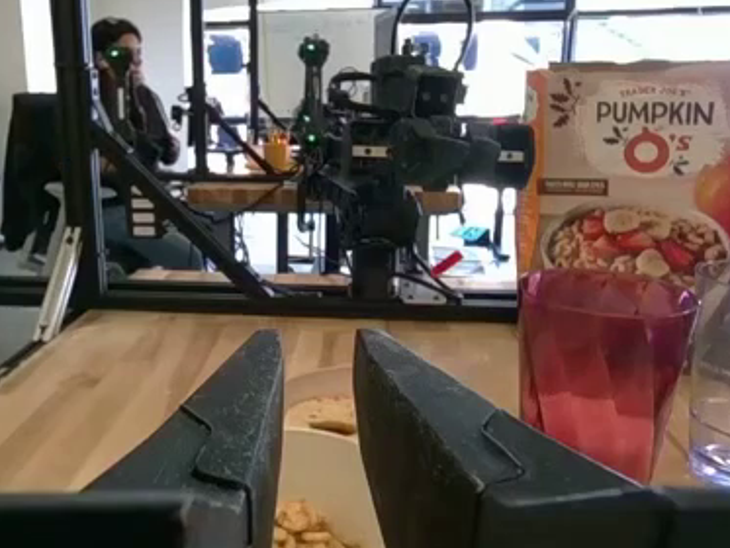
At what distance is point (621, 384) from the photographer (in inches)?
14.25

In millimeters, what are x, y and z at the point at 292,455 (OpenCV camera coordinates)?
(-43, 106, 367)

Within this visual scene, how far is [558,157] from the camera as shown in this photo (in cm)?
72.0

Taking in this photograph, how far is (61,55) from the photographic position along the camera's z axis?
0.80 metres

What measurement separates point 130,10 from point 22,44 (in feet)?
2.67

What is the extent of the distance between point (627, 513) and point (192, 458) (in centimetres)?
3.8

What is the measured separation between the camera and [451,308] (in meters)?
0.88

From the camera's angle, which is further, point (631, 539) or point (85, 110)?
point (85, 110)

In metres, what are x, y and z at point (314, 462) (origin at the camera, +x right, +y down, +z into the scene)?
(-0.030, 0.109, 0.364)

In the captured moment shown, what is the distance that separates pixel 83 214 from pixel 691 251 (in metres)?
0.76

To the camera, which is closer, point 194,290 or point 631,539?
point 631,539

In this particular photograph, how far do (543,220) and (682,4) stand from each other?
4.91 meters

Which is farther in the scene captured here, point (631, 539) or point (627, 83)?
point (627, 83)

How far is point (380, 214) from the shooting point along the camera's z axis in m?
0.79

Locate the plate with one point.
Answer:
[323,386]

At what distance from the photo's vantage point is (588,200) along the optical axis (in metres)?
0.72

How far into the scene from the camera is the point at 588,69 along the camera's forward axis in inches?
27.10

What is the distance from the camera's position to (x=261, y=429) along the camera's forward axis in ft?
0.23
